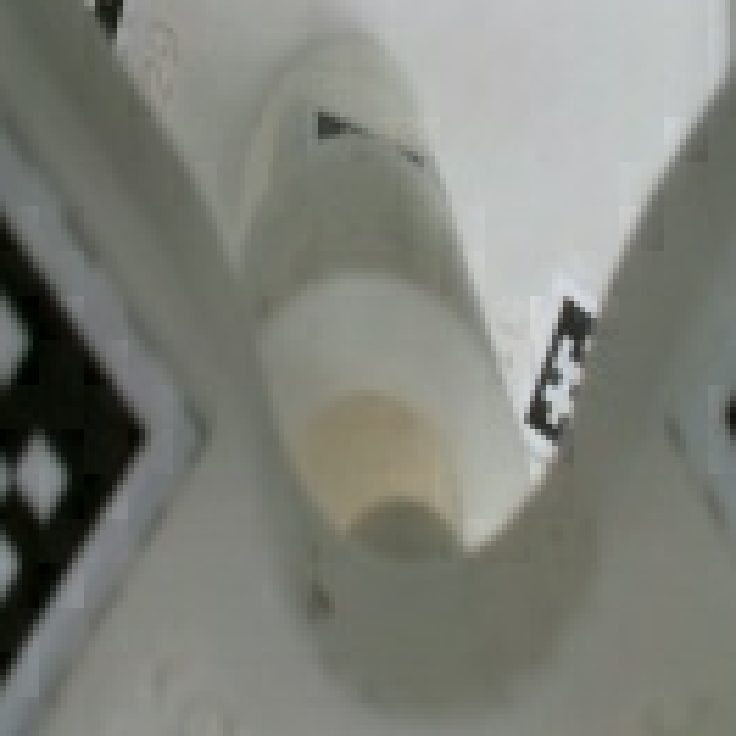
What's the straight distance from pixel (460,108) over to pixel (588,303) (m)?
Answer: 0.041 m
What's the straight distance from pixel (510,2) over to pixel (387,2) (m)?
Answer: 0.027 m
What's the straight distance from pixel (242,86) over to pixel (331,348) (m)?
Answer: 0.096 m
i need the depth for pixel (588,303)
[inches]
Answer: 8.2 in
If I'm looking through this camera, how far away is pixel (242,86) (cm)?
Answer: 19.3 cm
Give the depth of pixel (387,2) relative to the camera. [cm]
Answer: 19.1 cm
